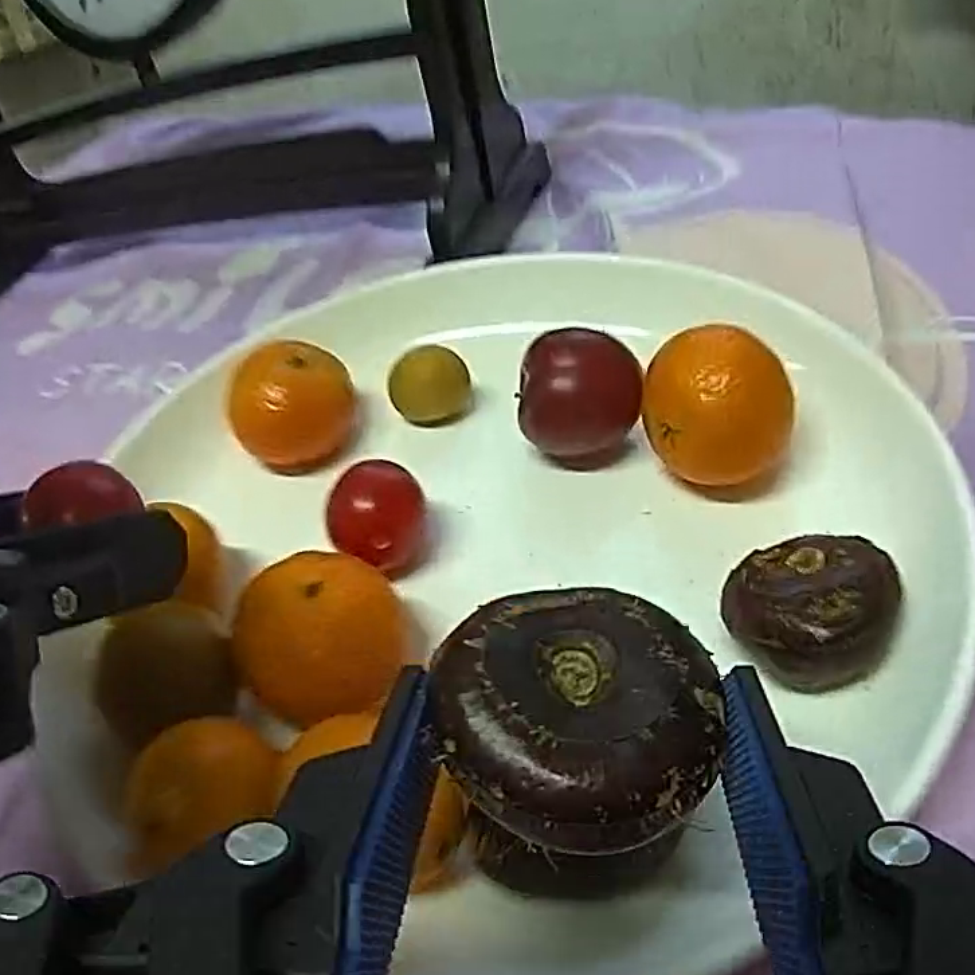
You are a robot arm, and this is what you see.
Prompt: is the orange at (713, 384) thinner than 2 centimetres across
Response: no

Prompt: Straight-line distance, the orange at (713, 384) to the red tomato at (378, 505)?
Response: Just about 9.5 centimetres.

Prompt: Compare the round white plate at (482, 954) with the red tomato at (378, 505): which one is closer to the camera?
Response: The round white plate is the nearer one.

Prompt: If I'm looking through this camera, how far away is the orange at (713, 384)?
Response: About 21.6 centimetres from the camera.

